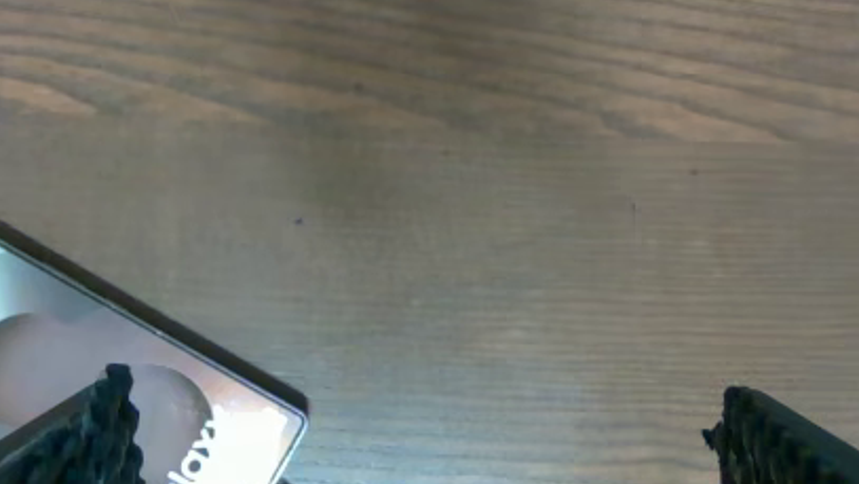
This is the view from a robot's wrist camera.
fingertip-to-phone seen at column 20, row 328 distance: 25.4 centimetres.
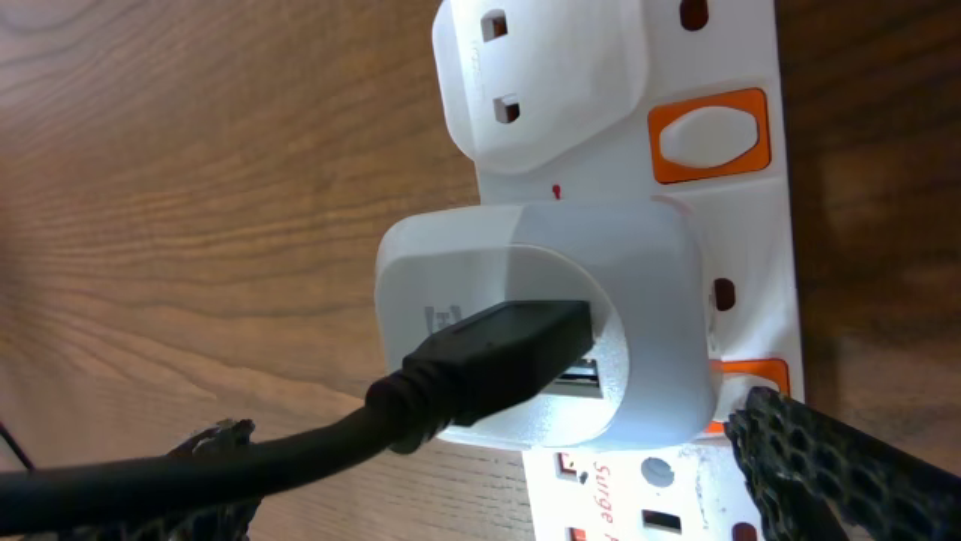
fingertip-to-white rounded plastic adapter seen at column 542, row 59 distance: 8.2 centimetres.
